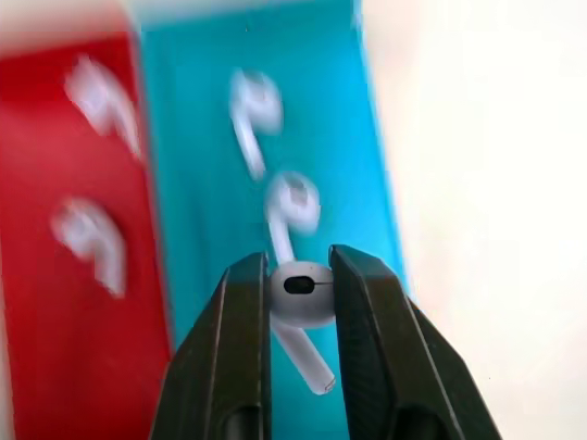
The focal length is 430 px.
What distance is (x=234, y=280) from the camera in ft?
0.259

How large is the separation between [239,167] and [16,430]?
14.3 centimetres

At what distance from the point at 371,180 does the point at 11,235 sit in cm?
15.6

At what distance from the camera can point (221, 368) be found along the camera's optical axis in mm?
60

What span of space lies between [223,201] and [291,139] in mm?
38

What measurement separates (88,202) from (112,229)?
0.055 feet

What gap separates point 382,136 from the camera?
0.184 metres

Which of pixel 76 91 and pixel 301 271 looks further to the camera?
pixel 76 91

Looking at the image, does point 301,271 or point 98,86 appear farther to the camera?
point 98,86

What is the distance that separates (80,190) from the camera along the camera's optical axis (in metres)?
0.182

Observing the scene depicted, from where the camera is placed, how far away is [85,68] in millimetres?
181

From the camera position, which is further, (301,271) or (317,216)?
(317,216)

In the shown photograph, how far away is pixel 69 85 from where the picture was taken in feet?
0.599

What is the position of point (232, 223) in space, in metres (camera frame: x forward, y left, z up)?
(0.175, 0.025, -0.001)

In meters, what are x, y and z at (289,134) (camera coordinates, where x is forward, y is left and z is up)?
(0.177, 0.002, 0.035)

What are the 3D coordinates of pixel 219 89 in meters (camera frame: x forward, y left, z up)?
(0.178, 0.031, 0.054)

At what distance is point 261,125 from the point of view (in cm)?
17.6

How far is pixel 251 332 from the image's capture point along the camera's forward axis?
0.215 feet

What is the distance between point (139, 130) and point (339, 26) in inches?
3.67

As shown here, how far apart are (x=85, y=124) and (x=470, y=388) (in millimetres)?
180

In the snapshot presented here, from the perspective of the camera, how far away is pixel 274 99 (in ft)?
0.576
